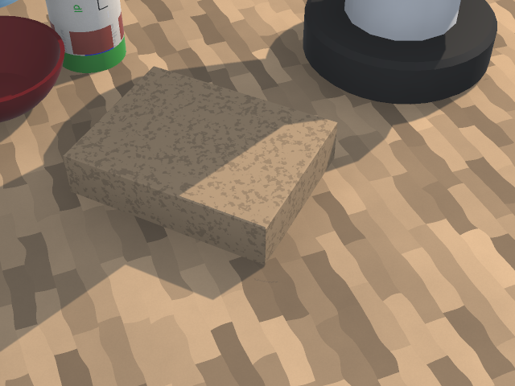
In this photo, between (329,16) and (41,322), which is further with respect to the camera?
(329,16)

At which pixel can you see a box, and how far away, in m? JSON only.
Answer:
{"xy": [203, 162], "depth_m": 0.460}

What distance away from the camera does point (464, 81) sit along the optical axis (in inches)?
21.54

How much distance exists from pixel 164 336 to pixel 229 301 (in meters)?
0.040

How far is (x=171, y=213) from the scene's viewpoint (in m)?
0.453

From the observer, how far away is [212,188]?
17.50 inches

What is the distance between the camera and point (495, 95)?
558mm

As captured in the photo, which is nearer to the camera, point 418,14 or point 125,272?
point 125,272

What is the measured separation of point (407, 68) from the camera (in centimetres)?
52.6

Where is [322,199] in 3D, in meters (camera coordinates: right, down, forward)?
(0.039, 0.004, 0.483)

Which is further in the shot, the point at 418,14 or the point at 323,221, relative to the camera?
the point at 418,14

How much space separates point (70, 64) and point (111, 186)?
0.150 m

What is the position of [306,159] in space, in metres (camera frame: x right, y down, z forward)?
(0.028, -0.019, 0.462)

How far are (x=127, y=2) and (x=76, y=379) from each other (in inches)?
13.90

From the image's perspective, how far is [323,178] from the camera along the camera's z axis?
49.6 centimetres

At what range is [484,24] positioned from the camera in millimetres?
559

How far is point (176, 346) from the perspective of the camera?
406 millimetres

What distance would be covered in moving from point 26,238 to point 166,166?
0.296ft
